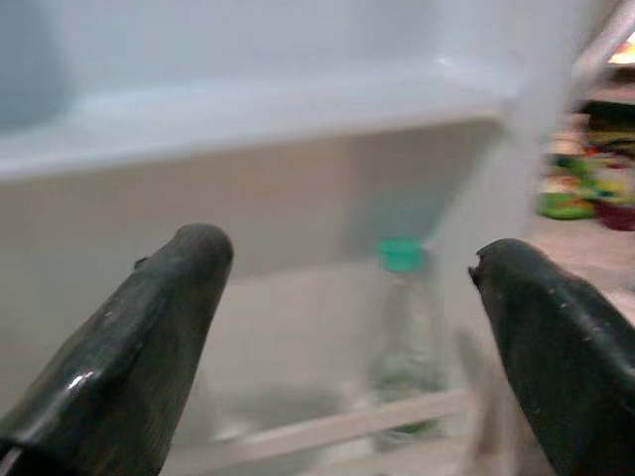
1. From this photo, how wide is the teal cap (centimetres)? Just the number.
2.7
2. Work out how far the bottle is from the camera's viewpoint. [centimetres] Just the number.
30.2
